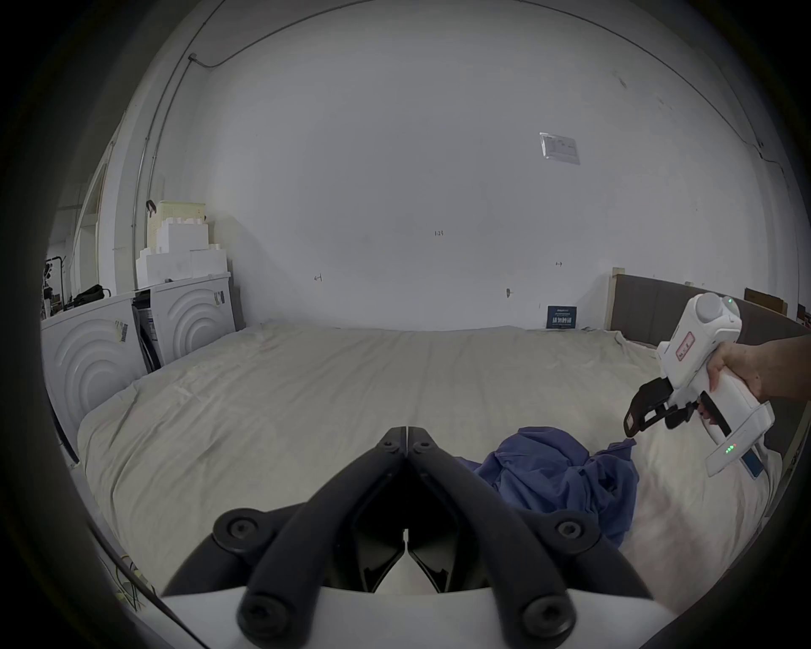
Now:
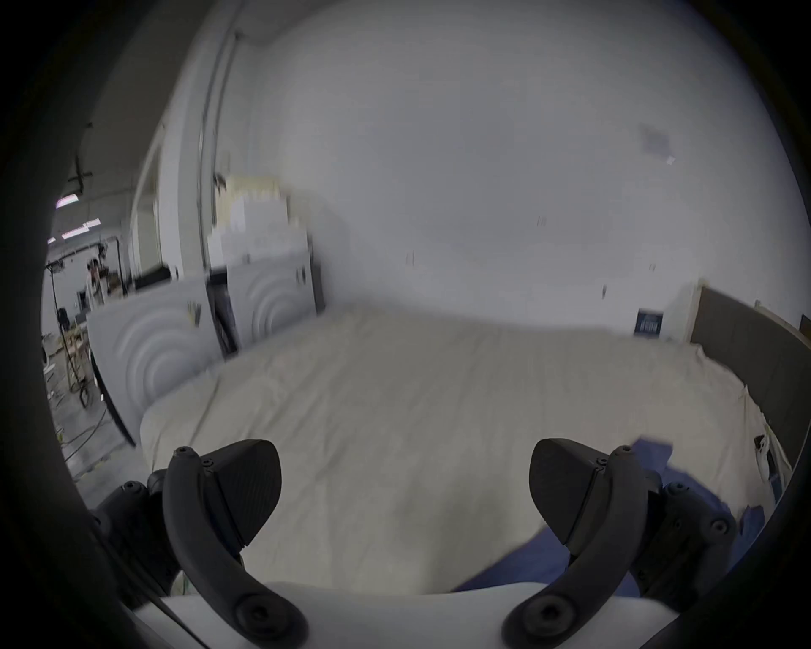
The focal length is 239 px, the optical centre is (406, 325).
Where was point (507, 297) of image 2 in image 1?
[411, 304]
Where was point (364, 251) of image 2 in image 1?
[277, 271]
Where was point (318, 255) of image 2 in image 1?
[237, 278]
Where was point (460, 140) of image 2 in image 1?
[363, 159]
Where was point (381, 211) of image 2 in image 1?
[292, 231]
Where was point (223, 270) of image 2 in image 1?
[147, 290]
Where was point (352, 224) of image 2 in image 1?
[267, 245]
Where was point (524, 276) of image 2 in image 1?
[425, 282]
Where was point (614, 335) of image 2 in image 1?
[523, 330]
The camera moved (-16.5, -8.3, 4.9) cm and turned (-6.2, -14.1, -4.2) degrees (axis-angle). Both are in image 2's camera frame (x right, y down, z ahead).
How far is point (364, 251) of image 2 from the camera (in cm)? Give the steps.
Match in image 1: (277, 271)
Lens distortion: too large to triangulate
Depth ≈ 130.5 cm
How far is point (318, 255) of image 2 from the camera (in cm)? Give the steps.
Match in image 1: (237, 278)
Lens distortion: too large to triangulate
Depth ≈ 144.9 cm
